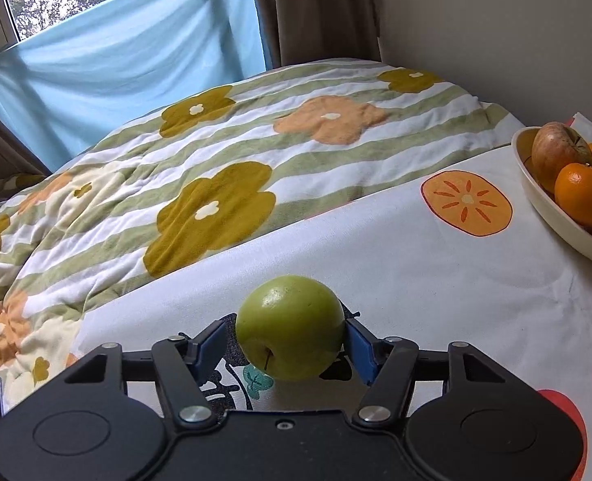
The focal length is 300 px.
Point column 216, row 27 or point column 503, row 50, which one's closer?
point column 503, row 50
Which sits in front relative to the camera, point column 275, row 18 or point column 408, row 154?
point column 408, row 154
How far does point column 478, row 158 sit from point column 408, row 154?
approximately 34.1 cm
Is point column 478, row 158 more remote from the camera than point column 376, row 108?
no
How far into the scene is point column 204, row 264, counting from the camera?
approximately 22.6 cm
